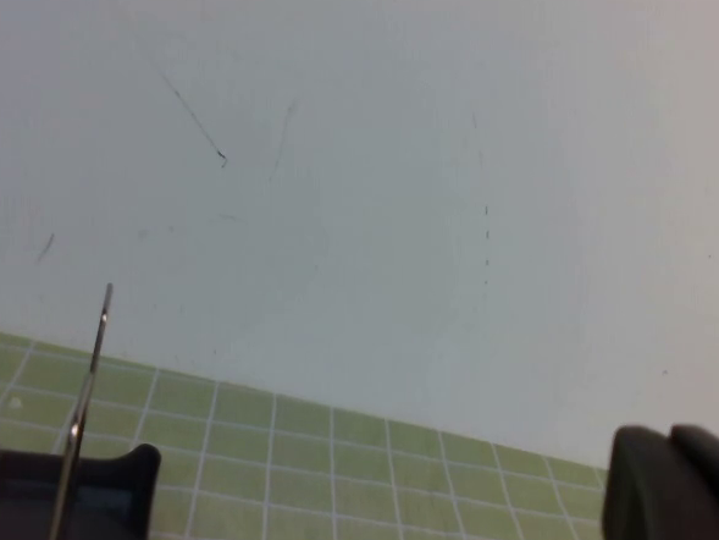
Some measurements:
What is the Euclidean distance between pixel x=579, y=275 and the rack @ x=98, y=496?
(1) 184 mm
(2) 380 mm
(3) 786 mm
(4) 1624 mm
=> 2
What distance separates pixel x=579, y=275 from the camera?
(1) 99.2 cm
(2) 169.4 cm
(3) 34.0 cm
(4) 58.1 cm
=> 4
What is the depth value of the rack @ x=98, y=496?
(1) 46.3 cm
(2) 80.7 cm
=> 1
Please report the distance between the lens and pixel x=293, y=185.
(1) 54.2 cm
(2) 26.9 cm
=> 1
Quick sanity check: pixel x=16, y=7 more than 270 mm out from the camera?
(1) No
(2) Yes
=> 2
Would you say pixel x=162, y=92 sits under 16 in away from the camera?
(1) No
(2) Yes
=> 1
